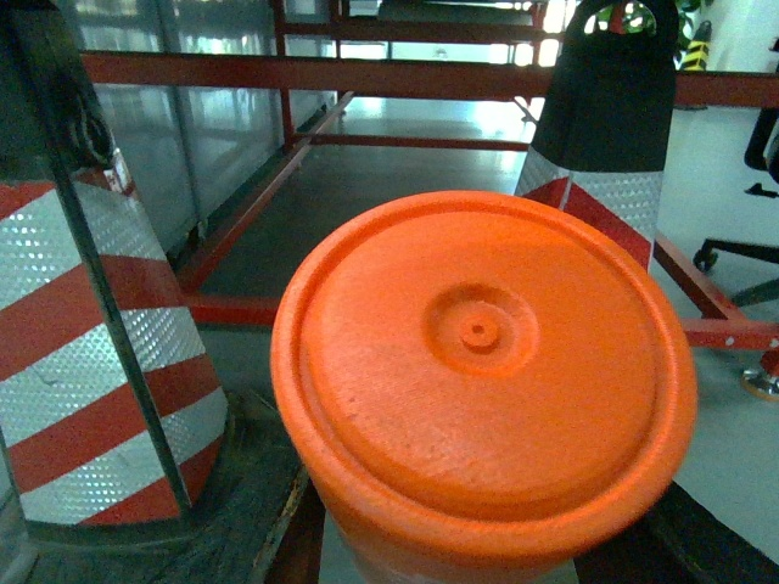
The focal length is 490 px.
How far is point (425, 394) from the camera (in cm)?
6.0
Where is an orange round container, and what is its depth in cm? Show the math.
Position in the image: (482, 365)
Edge pixels: (391, 204), (577, 553)
Size in the image = √((577 - 391)² + (553 - 204)²) = 395 px
Real size ≈ 4.9 cm
Depth = focal length · real size / size in the image = 490 · 4.9 / 395 = 6.1 cm
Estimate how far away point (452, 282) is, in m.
0.063
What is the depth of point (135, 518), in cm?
57.5
